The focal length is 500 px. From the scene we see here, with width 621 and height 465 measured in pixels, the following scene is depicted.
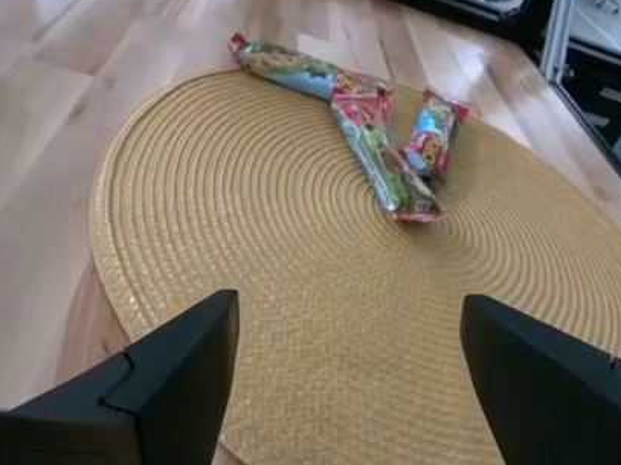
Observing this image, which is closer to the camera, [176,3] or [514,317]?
[514,317]

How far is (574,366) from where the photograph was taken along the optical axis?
0.071 meters

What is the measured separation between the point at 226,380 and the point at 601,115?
2.816ft

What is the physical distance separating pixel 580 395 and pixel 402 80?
17.37 inches

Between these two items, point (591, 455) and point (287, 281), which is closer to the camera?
point (591, 455)

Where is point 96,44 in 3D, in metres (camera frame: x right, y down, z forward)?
(-0.151, -0.133, 0.350)

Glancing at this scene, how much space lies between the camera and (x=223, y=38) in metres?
0.418

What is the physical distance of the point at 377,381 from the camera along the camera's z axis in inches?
8.34

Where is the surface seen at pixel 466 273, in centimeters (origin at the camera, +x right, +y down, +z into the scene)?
(8.9, 2.4, 28.2)

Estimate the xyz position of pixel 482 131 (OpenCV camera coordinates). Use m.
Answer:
(0.150, -0.088, 0.427)

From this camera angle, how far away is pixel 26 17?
0.348 meters

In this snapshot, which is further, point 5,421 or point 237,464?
point 237,464

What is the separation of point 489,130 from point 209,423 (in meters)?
0.408

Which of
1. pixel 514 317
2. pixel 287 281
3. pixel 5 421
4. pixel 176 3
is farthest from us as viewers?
pixel 176 3

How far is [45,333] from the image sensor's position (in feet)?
0.610

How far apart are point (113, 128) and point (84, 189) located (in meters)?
0.058

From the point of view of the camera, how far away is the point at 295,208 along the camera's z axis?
278mm

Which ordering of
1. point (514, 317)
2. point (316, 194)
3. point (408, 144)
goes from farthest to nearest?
point (408, 144)
point (316, 194)
point (514, 317)

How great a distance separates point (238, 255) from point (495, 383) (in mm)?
166

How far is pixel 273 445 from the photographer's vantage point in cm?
17.9

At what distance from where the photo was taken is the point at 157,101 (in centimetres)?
31.5

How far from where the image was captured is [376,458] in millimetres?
187

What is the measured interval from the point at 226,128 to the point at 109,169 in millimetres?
83
